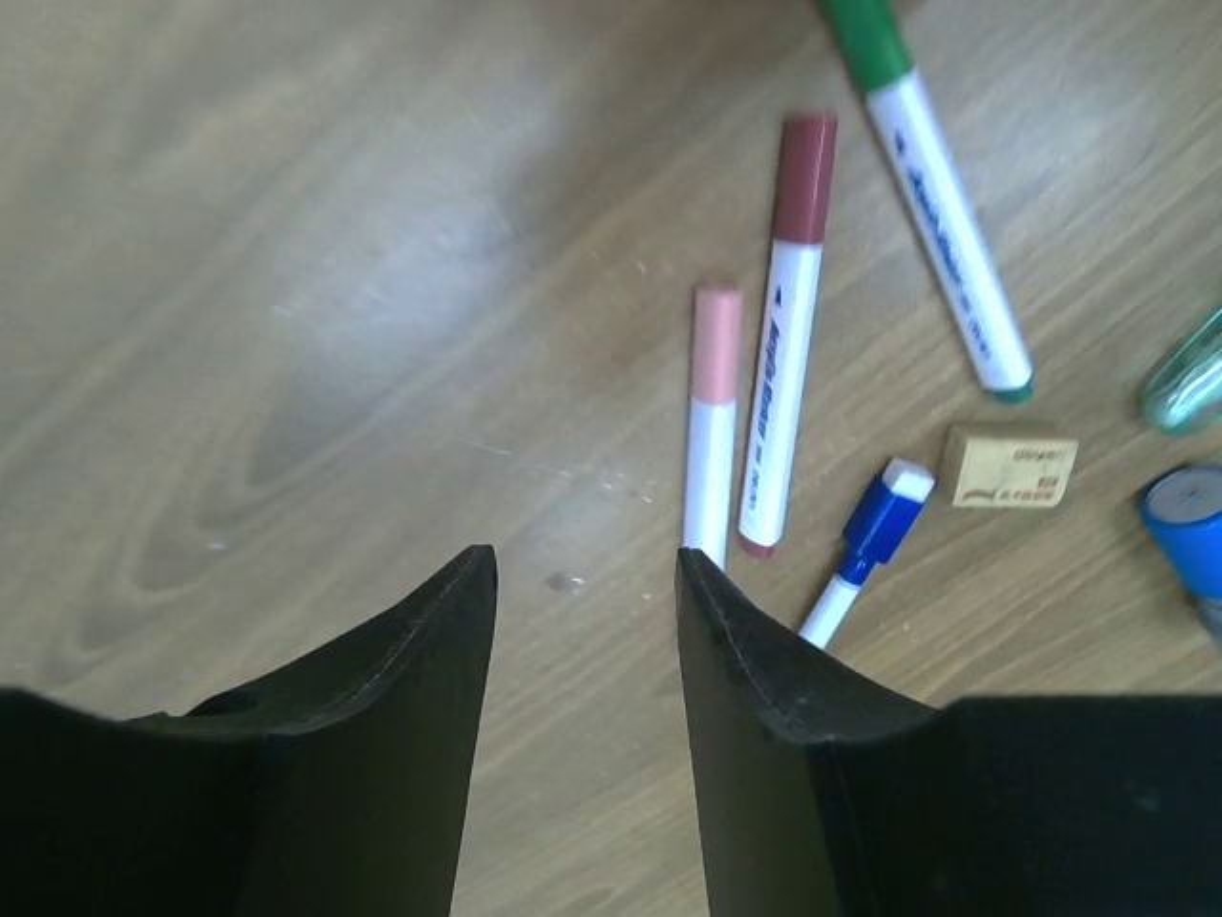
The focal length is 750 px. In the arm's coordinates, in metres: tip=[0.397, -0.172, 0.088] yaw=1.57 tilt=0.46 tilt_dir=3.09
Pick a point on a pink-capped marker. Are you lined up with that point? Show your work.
Pink-capped marker: pixel (711, 421)
Spot straight below the gripper: (588, 427)
Error right in the picture ~ 0.034 m
Error up in the picture ~ 0.004 m
Picture right, in the arm's axes = (cos(yaw), sin(yaw)) = (cos(1.57), sin(1.57)) = (0.001, 1.000)
Picture up, in the arm's axes = (-sin(yaw), cos(yaw)) = (-1.000, 0.001)
Move = error right * picture right + error up * picture up = 0.034 * (0.001, 1.000) + 0.004 * (-1.000, 0.001) = (-0.004, 0.034) m
Goal = tip + move = (0.397, -0.172) + (-0.004, 0.034) = (0.393, -0.138) m
Distance to move = sqrt((-0.004)**2 + 0.034**2) = 0.034 m
Lined up (within 0.02 m)? 0.034 >= 0.02, so no
